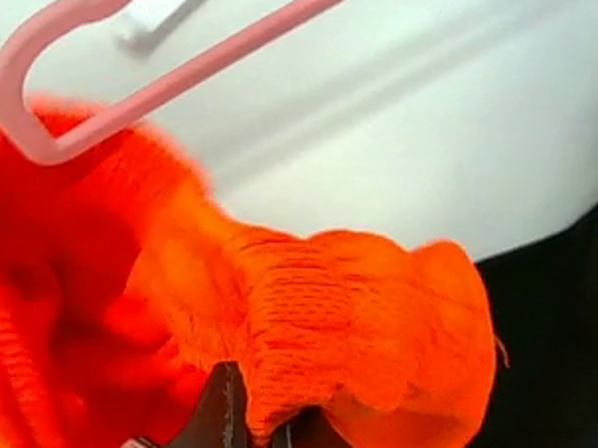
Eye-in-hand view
1. Of the surface at (208, 409) and the surface at (135, 46), which lies nearer to the camera? Tell me briefly.
The surface at (208, 409), I think.
2. From the camera, how far is the surface at (334, 162)? Tell me briefly.
The camera is 65.7 centimetres from the surface at (334, 162).
3. From where this photo was taken, how far away is the surface at (273, 99)? Tell me briefly.
I'd estimate 67.3 centimetres.
4. Need depth of the surface at (328, 97) from the camera. Tell me briefly.
Approximately 68.3 centimetres.
5. In this picture, how far from the camera is the surface at (12, 10)? Tell me briefly.
Approximately 66.5 centimetres.
6. How far does the surface at (433, 225) lie from the point of view of this shot? Tell me briefly.
64.7 centimetres or so.
7. How far apart are the surface at (334, 162) and the surface at (273, 99) in real space, point to point? Tell me briefly.
7.7 centimetres
